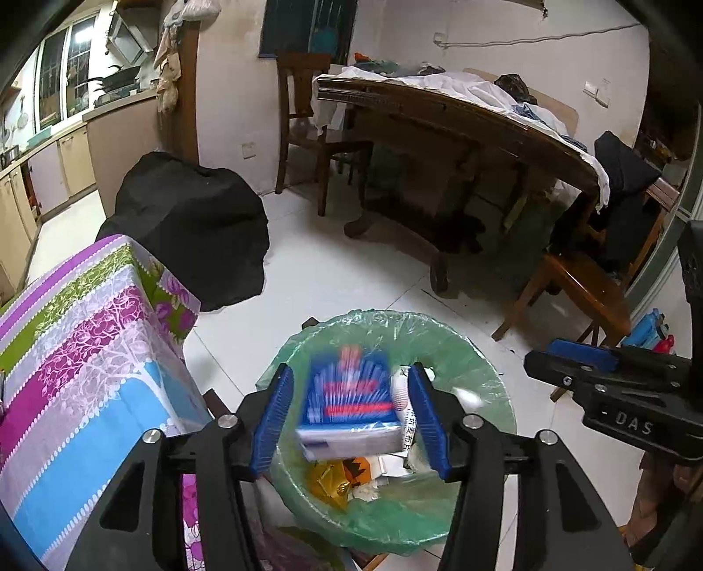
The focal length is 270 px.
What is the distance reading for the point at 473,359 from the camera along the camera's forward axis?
277 mm

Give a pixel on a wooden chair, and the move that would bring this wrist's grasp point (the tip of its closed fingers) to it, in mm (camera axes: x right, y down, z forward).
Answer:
[580, 286], offset (692, -76, 465)

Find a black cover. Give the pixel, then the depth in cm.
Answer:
[193, 229], 87.0 cm

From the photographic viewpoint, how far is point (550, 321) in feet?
3.49

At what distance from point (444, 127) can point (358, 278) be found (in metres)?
0.70

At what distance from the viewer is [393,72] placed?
4.013ft

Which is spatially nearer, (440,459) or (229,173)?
(440,459)

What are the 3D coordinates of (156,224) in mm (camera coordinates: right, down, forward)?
(-686, -266, 744)

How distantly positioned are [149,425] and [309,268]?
0.98m

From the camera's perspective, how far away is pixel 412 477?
10.46 inches

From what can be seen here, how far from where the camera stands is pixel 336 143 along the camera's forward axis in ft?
3.99

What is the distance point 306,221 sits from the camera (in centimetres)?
136.1

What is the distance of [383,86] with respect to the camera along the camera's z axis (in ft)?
1.71

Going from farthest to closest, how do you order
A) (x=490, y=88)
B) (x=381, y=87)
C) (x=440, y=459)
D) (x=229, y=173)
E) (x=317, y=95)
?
(x=229, y=173) → (x=490, y=88) → (x=317, y=95) → (x=381, y=87) → (x=440, y=459)

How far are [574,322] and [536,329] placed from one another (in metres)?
0.38

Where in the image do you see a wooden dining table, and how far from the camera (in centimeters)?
[462,132], 47.1 centimeters

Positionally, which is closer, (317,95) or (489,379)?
(489,379)

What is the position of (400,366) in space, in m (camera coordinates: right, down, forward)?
(0.060, 0.082, 0.320)

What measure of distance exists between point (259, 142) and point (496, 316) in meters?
1.52

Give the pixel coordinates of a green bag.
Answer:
[483,365]

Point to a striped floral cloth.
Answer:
[88, 352]

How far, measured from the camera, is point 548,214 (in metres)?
1.00
